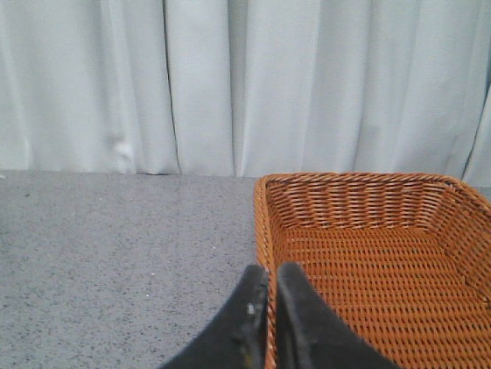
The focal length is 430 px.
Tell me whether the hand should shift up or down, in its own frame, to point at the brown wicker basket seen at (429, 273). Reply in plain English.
In the gripper's own frame, the vertical direction toward the brown wicker basket seen at (429, 273) is down.
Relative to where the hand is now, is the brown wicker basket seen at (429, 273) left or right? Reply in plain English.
In this image, the brown wicker basket seen at (429, 273) sits on the gripper's right.
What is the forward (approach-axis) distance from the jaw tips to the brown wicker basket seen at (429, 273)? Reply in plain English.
Projected onto the approach axis, the distance from the fingertips to the brown wicker basket seen at (429, 273) comes to 0.271m.
